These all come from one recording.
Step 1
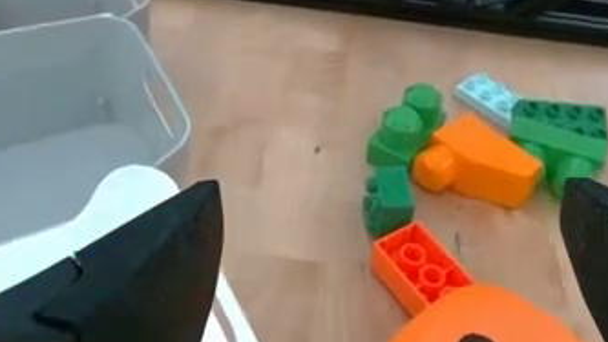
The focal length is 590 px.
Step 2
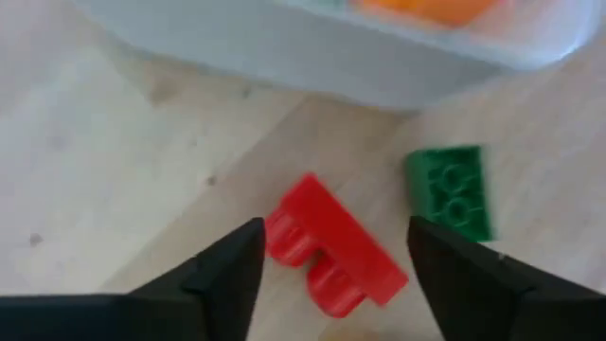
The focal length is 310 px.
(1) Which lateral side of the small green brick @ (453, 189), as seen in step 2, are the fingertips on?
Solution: Left
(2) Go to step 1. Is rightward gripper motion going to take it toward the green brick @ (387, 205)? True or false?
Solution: True
